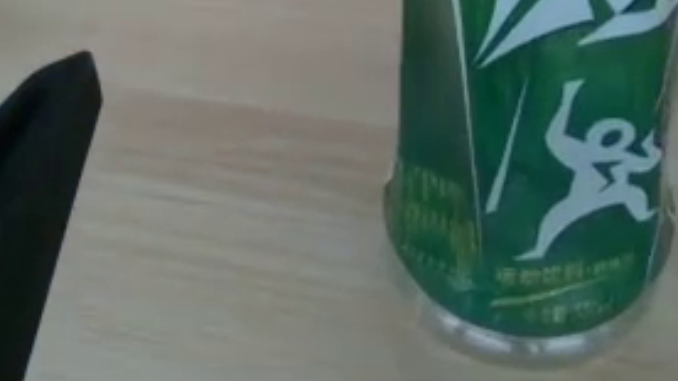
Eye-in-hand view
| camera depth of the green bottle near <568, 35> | 0.118 m |
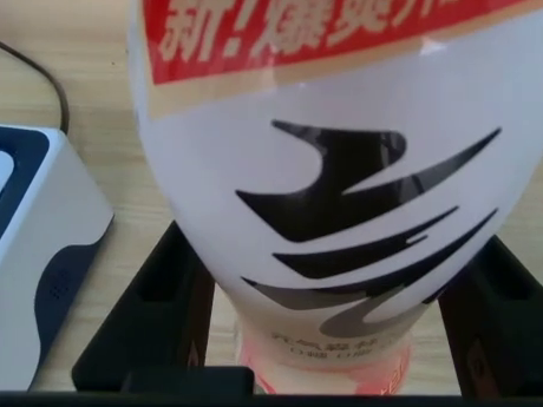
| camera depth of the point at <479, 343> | 0.079 m |
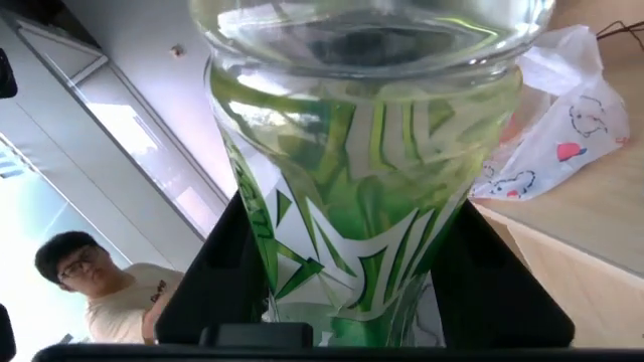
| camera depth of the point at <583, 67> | 0.466 m |
